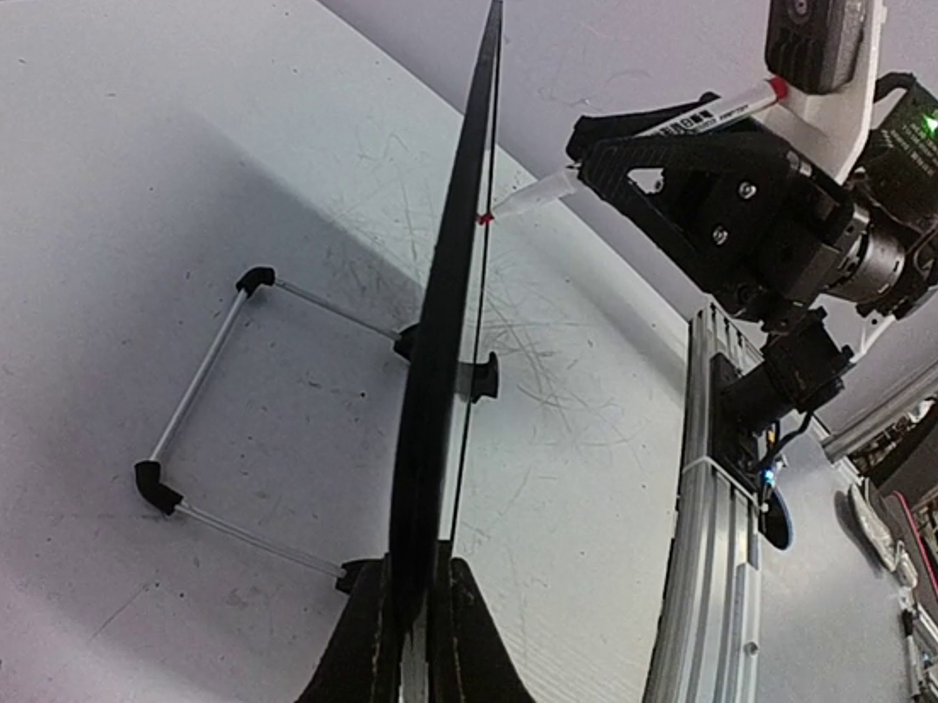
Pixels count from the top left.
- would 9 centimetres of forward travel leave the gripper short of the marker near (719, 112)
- yes
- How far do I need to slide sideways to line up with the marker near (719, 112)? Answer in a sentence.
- The TCP must translate sideways to align with the marker near (719, 112), by 11.2 centimetres to the right.
